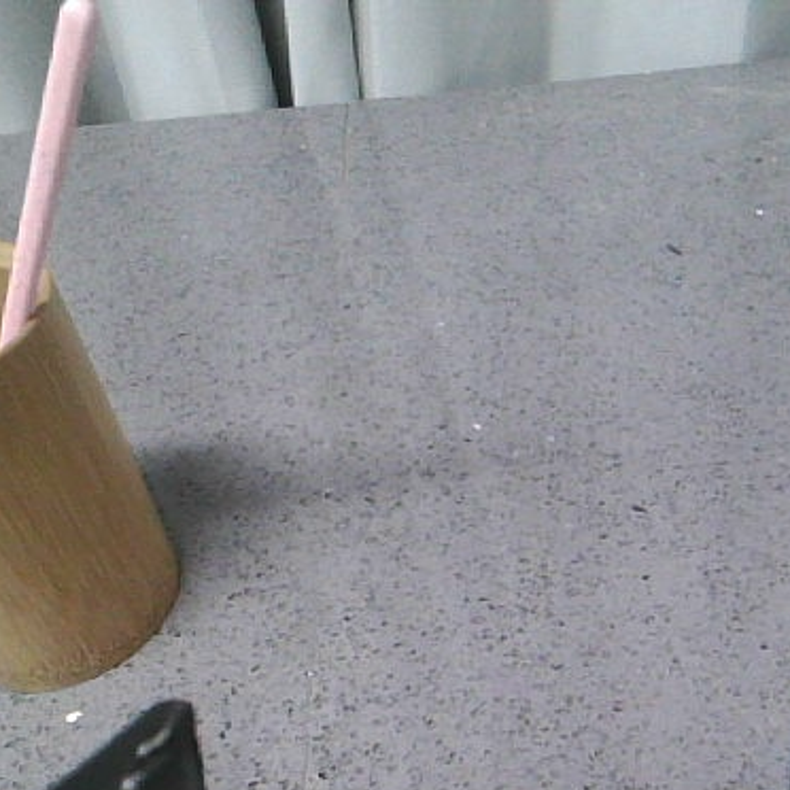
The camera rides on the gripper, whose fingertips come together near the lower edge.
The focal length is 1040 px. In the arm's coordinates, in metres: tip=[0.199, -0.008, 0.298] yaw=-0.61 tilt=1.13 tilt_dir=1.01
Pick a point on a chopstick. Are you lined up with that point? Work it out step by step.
Chopstick: at (43, 160)
Where the gripper would land if lowered vertically: below the image
Error right in the image ≈ -0.114 m
Error up in the image ≈ 0.177 m
Image right, in the arm's axes = (cos(yaw), sin(yaw)) = (cos(-0.61), sin(-0.61)) = (0.820, -0.573)
Image up, in the arm's axes = (-sin(yaw), cos(yaw)) = (0.573, 0.820)
Move = error right × image right + error up × image up = -0.114 × (0.820, -0.573) + 0.177 × (0.573, 0.820) = (0.008, 0.210) m
Target = tip + move = (0.199, -0.008) + (0.008, 0.210) = (0.207, 0.202) m
Distance to move = √(0.008² + 0.210²) = 0.210 m
Lined up (within 0.02 m)? 0.210 ≥ 0.02, so no
